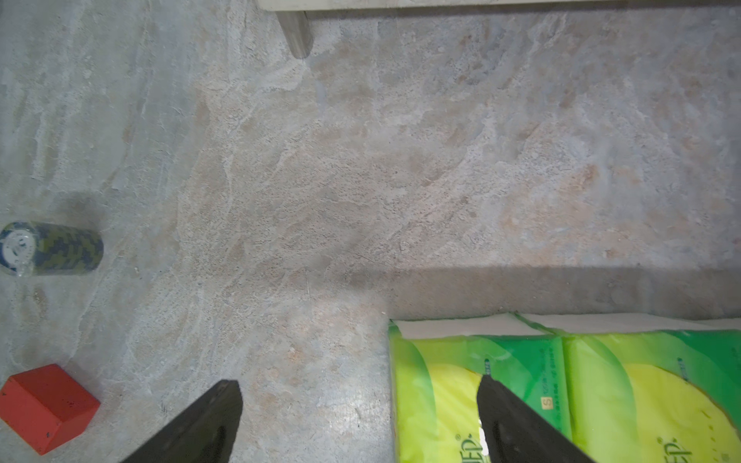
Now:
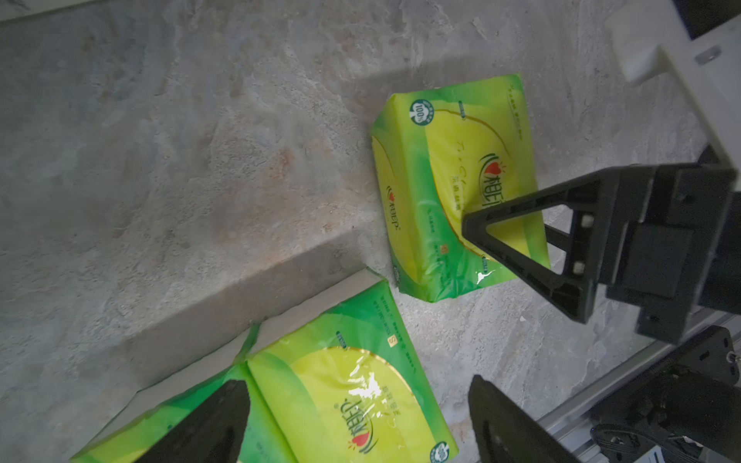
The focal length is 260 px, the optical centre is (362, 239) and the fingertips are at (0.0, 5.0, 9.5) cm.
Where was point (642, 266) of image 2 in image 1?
out of view
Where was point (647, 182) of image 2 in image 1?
out of view
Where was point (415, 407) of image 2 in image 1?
out of view
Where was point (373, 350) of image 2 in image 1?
[720, 402]
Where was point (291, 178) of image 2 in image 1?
[589, 193]
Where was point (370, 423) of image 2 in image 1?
out of view
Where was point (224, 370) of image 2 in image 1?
[541, 334]
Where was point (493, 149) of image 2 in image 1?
out of view
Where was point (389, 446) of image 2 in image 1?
out of view
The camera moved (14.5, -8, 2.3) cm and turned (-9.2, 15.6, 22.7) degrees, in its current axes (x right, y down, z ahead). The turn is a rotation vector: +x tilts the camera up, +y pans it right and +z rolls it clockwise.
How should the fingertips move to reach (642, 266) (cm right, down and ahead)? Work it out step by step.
In image 1: out of view, so can't triangulate
Depth ≈ 11.7 cm
Right of the camera ≈ 12.7 cm
Down from the camera ≈ 1.1 cm
From the fingertips = (right, down, depth) - fingertips = (12.7, 1.1, 11.7) - (0.0, 5.0, 9.5) = (12.7, -3.9, 2.2) cm
Would closing now pinch that exact spot? no
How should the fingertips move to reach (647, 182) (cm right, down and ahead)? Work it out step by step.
In image 1: out of view, so can't triangulate
Depth ≈ 11.5 cm
Right of the camera ≈ 12.7 cm
Down from the camera ≈ -2.4 cm
From the fingertips = (right, down, depth) - fingertips = (12.7, -2.4, 11.5) - (0.0, 5.0, 9.5) = (12.7, -7.4, 2.0) cm
Would closing now pinch that exact spot? no
